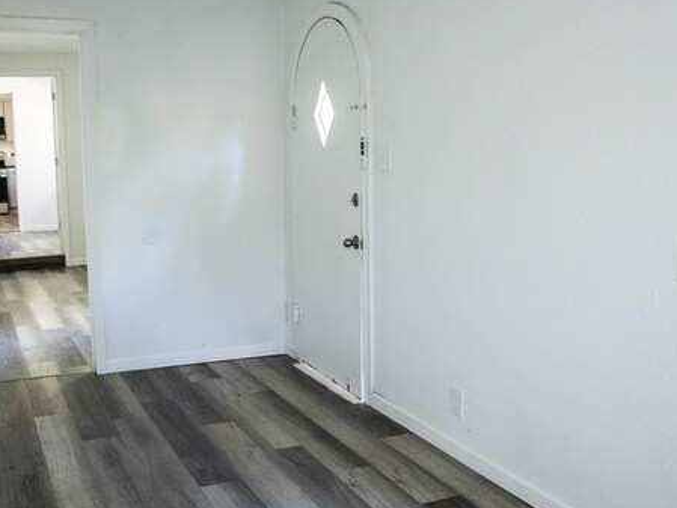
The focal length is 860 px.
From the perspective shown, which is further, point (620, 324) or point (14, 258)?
point (14, 258)

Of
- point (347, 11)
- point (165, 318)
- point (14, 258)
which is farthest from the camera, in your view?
point (14, 258)

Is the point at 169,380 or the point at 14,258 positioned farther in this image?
the point at 14,258

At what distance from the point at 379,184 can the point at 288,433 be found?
1302mm

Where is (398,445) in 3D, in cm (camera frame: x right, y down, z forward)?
(28, 88, 397)

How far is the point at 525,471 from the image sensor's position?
10.9ft

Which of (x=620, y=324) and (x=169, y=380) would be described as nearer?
(x=620, y=324)

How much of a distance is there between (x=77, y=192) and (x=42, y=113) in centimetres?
437

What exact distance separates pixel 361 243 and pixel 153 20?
1.95 metres

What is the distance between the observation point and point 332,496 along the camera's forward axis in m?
3.43

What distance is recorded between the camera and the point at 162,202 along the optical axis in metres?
5.35

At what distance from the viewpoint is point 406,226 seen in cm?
410

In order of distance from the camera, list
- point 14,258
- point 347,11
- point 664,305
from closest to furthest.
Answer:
point 664,305, point 347,11, point 14,258

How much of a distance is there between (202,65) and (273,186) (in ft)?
2.85

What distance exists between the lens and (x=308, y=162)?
517 centimetres

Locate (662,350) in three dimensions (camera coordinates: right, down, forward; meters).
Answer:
(0.99, 0.29, 2.60)

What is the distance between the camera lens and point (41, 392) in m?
4.96

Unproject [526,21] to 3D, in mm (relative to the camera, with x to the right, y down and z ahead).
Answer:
(689, -849, 3142)

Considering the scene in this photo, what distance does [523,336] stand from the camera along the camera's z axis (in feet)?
10.8

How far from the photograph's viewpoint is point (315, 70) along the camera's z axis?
4966 millimetres

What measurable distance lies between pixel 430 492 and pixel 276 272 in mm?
2526

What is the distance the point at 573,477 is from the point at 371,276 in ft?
5.60

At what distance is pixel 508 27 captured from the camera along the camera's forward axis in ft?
10.7
